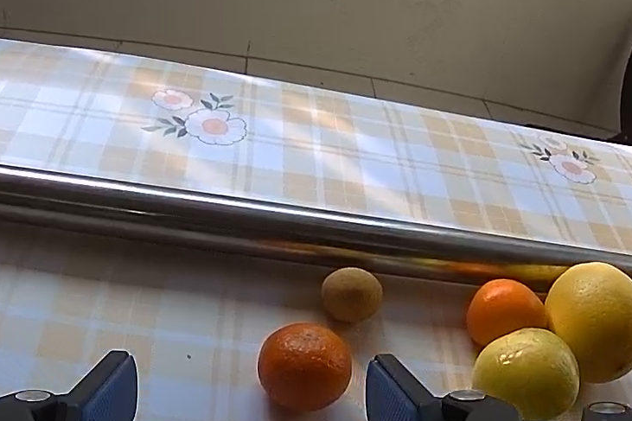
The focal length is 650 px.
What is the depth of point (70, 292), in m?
0.29
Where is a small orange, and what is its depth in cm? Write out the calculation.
Position in the image: (306, 360)
Edge pixels: (258, 367), (351, 367)
Apparent span = 351 - 258 = 93 px
Real span ≈ 3.7 cm
Depth = focal length · real span / apparent span = 650 · 3.7 / 93 = 25.9 cm
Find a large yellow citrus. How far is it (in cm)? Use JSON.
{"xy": [595, 306], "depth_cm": 26.9}
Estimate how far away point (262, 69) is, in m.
1.50
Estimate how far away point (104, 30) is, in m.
1.44
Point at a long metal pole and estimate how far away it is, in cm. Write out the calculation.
Position in the image: (201, 220)
Edge pixels: (262, 256), (270, 202)
Apparent span = √((270 - 262)² + (256 - 202)²) = 55 px
Real span ≈ 2.6 cm
Depth = focal length · real span / apparent span = 650 · 2.6 / 55 = 30.7 cm
